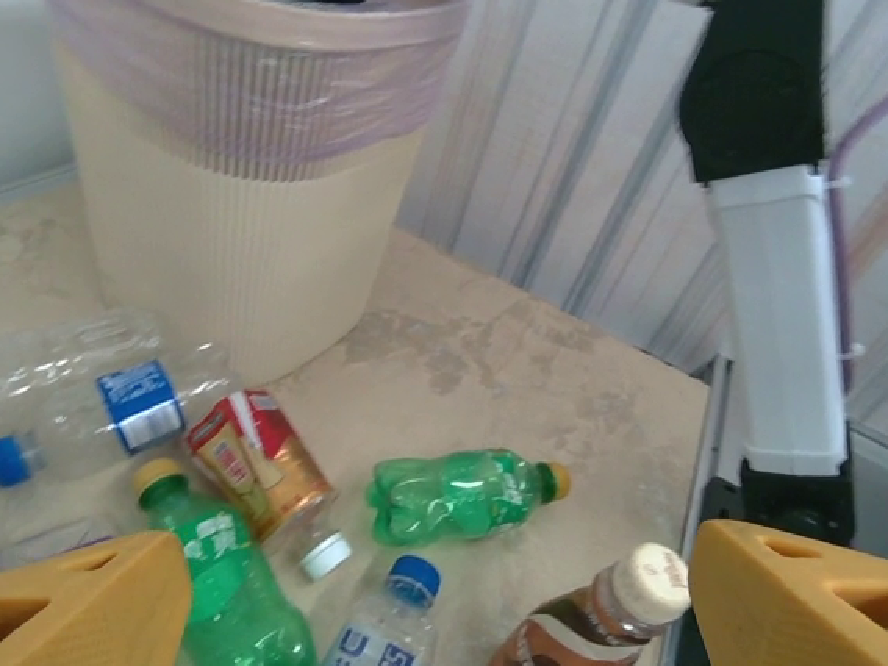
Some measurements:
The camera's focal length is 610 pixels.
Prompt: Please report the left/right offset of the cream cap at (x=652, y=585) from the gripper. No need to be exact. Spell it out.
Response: Ten centimetres to the right.

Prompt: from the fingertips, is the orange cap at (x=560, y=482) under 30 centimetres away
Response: Nope.

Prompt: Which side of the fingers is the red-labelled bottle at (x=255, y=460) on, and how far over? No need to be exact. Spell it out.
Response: Eleven centimetres to the left.

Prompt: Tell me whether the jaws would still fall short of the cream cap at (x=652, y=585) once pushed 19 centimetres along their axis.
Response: Nope.

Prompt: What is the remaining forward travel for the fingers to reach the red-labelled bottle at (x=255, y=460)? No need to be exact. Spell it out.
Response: Twenty-four centimetres.

